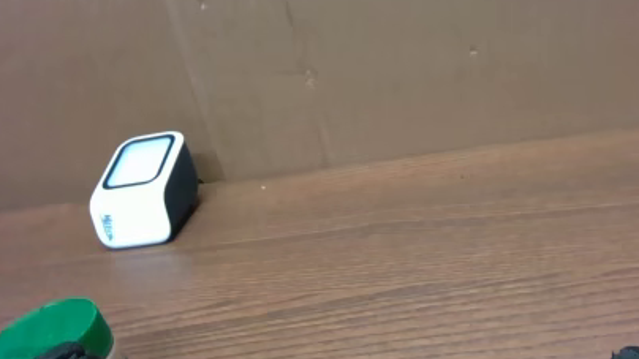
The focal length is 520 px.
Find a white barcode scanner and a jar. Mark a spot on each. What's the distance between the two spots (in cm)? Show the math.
White barcode scanner: at (144, 198), depth ≈ 54.3 cm
Jar: at (68, 320), depth ≈ 31.1 cm
Gap in the image plane ≈ 8.5 cm
Depth gap = 54.3 − 31.1 = 23.2 cm
Straight-line distance = √(gap in the image plane² + depth gap²) = √(8.5² + 23.2²) = 24.7 cm
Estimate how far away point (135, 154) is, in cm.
59.8
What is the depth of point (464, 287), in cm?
39.4
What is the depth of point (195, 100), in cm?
64.9
